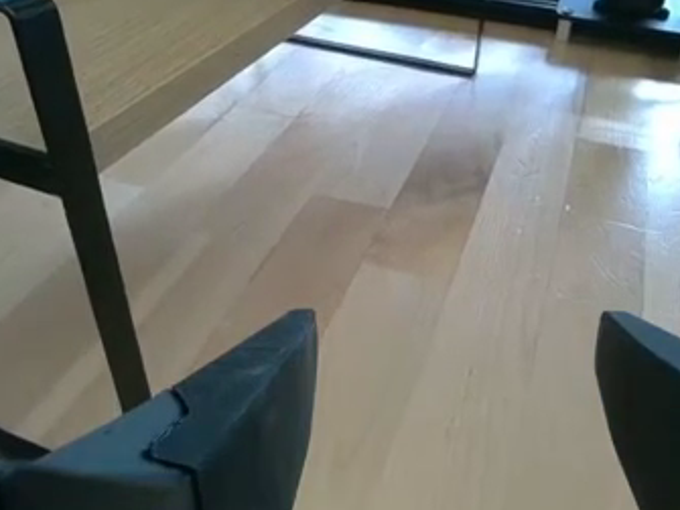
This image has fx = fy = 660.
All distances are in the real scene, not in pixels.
the point at x=620, y=443 / the point at x=601, y=214 distance:
311 millimetres
the point at x=620, y=443 depth (from camera):
87 millimetres
shallower of the point at x=297, y=228 and the point at x=250, y=155:
The point at x=297, y=228
